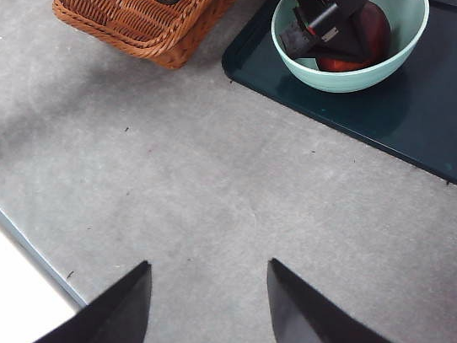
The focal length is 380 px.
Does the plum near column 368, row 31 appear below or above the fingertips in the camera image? Above
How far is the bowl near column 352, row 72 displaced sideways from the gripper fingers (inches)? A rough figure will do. Right: 4 inches
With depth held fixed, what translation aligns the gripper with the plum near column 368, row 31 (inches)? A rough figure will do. Right: 5 inches, up: 3 inches
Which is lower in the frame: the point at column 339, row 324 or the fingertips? The point at column 339, row 324
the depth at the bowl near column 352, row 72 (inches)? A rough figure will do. Around 11 inches
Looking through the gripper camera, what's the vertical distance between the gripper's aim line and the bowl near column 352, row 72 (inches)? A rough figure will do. Up: 2 inches
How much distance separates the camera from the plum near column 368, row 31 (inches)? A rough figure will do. Around 12 inches
